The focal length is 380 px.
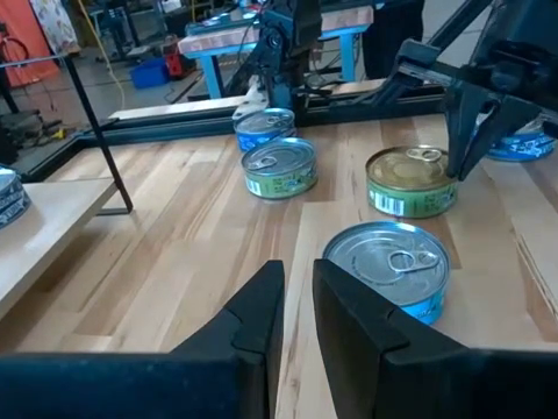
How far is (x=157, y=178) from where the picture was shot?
0.504 metres

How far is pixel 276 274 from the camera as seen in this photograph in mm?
93

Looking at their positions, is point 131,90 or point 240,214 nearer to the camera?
point 240,214

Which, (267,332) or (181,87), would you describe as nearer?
(267,332)

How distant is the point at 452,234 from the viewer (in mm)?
321

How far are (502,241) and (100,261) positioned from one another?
0.365 meters

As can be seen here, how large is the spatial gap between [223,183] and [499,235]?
0.968 ft

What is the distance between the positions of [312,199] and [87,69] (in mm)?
5771

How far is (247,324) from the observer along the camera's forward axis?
0.066m

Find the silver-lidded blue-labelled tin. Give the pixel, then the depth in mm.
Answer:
[388,270], 258 mm

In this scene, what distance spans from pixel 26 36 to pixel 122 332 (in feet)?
16.498

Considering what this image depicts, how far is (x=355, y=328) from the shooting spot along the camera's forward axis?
0.235ft

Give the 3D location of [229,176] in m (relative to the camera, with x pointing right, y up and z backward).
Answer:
(-0.063, 0.042, -0.474)

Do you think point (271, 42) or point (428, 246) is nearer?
point (428, 246)

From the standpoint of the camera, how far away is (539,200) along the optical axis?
0.340 meters

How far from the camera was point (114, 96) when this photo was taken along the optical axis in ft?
14.115

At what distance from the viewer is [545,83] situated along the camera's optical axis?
0.317 m

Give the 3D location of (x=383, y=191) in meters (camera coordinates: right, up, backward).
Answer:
(0.095, 0.016, -0.349)
